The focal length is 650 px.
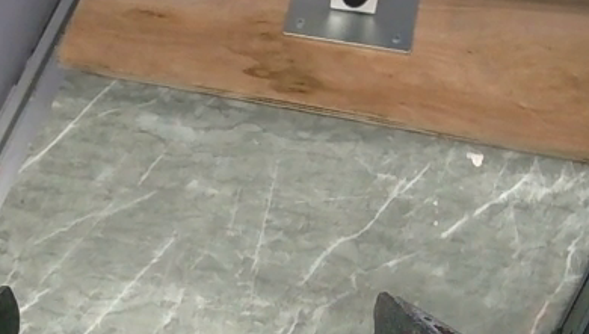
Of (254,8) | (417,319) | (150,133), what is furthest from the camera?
(254,8)

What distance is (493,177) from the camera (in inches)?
19.10

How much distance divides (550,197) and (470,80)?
10.4 centimetres

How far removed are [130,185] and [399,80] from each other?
0.708 feet

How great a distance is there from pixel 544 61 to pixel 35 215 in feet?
1.302

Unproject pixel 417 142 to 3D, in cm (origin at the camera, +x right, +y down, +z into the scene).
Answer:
(8.9, -1.7, 49.7)

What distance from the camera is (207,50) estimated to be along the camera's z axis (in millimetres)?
518

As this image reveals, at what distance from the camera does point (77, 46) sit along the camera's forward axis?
0.516 metres

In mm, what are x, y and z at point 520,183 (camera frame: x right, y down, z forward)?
(158, 13, 483)

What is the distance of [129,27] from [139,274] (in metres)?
0.207

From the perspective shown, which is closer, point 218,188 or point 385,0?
point 218,188

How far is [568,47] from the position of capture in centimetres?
53.1

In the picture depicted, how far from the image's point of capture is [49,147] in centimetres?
48.3

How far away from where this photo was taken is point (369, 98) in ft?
1.644

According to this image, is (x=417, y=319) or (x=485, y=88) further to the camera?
(x=485, y=88)

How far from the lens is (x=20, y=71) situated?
0.556m

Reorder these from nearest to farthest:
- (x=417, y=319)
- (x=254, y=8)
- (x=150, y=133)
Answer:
1. (x=417, y=319)
2. (x=150, y=133)
3. (x=254, y=8)

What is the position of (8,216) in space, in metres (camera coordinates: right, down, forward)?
(-0.208, 0.036, 0.453)

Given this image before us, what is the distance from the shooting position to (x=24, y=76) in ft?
1.779

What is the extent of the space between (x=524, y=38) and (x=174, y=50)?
0.271m

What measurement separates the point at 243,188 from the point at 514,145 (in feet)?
0.644

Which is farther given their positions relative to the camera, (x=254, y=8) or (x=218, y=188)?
(x=254, y=8)

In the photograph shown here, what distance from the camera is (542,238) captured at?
46.3 cm
